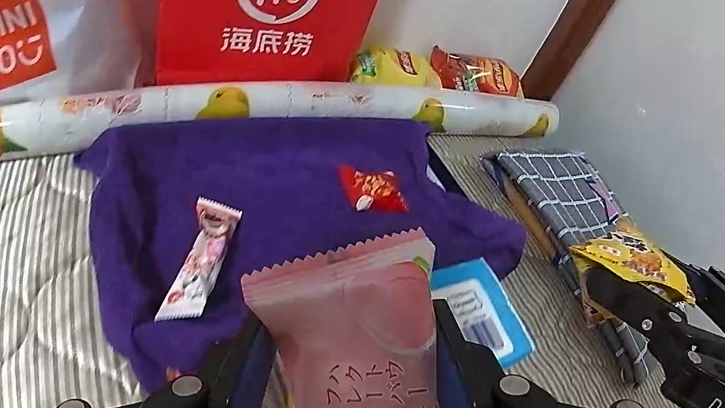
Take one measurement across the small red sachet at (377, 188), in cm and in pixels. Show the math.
True span: about 5.6 cm
Opposite edges: (342, 187), (400, 190)
Span in pixels = sqrt((400 - 342)^2 + (190 - 187)^2) = 58 px
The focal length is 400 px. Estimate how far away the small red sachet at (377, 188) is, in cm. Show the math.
Distance = focal length * true span / span in pixels = 400 * 5.6 / 58 = 38.6 cm
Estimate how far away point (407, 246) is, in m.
0.115
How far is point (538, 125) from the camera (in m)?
0.592
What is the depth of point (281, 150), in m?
0.400
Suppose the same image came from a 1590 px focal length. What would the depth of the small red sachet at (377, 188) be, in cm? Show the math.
Distance = focal length * true span / span in pixels = 1590 * 5.6 / 58 = 153.5 cm
